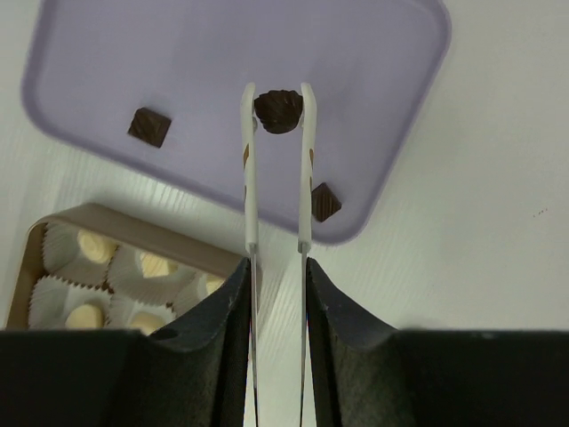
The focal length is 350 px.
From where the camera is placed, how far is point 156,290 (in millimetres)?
306

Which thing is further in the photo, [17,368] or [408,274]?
[408,274]

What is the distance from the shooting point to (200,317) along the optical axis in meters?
0.09

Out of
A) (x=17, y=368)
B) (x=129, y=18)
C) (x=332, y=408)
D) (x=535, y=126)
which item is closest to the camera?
(x=17, y=368)

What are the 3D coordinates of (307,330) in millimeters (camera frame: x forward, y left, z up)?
(343, -24, -115)

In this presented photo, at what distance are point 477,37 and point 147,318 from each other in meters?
0.38

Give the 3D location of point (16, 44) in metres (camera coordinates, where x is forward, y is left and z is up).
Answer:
(0.283, 0.219, 0.140)

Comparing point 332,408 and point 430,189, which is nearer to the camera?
point 332,408

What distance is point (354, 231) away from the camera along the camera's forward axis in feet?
1.03

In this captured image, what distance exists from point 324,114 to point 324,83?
2.6 cm

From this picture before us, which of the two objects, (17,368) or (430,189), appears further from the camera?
(430,189)

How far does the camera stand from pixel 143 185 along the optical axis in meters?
0.31

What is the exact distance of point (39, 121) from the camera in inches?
11.57

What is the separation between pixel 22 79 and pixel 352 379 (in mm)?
356

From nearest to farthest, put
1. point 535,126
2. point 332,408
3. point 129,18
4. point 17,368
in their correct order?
1. point 17,368
2. point 332,408
3. point 129,18
4. point 535,126

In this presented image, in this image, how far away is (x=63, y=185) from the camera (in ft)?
1.01

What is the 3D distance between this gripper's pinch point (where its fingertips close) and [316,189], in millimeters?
165

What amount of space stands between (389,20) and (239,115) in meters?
0.15

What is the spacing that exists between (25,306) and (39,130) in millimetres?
153

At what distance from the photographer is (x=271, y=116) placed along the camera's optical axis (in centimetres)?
18.2

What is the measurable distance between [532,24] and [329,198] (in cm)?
22.1

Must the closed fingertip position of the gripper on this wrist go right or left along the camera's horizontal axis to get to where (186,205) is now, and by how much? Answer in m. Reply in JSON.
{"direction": "left", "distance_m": 0.085}

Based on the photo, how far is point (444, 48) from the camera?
28.5 cm

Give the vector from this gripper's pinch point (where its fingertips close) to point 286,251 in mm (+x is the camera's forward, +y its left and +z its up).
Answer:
(175, -5, -13)

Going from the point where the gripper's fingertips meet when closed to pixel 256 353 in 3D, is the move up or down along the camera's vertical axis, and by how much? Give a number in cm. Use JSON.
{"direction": "down", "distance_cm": 11.8}

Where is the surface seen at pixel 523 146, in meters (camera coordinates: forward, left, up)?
(0.306, -0.214, 0.061)

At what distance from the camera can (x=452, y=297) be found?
335 mm
